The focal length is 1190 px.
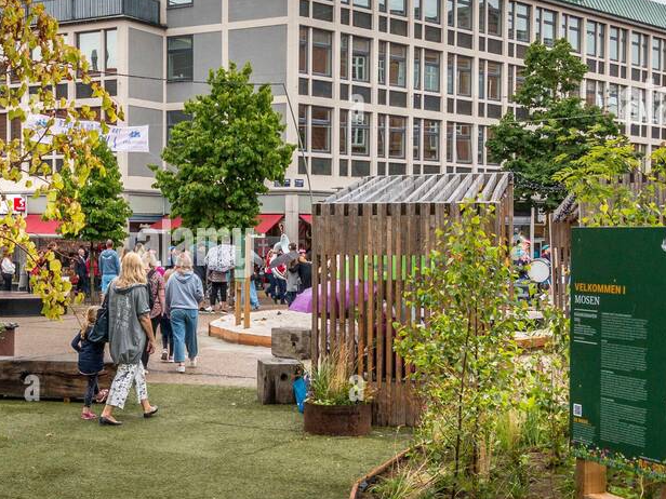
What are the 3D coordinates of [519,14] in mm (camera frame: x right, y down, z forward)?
(9939, -12648, 66597)

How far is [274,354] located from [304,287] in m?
18.9

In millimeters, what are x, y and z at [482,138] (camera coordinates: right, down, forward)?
(7922, -5903, 65579)

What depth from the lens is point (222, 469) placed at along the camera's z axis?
987 centimetres

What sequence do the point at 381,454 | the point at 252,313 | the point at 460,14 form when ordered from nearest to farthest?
the point at 381,454
the point at 252,313
the point at 460,14

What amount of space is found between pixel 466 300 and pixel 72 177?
2.88 meters

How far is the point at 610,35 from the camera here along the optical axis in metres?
76.7

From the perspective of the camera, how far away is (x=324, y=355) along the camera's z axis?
12.4 meters

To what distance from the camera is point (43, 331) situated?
24.9m

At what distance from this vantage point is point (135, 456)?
33.9ft

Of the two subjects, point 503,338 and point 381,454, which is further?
point 381,454

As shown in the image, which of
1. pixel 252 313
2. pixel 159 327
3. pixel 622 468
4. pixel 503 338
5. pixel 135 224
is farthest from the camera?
pixel 135 224

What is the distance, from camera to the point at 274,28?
5136cm

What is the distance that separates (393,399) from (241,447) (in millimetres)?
2021

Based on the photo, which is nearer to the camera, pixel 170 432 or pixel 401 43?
pixel 170 432

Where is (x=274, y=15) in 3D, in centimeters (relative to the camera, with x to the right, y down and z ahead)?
(-254, -996, 5135)

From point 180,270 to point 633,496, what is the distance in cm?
1113

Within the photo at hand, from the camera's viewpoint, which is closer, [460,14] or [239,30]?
[239,30]

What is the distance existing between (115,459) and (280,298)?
77.1 feet

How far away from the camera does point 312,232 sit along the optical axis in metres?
12.5

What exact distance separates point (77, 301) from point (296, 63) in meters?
25.1

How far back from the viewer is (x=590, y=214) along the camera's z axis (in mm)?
8227

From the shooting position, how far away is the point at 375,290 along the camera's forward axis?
1227 centimetres
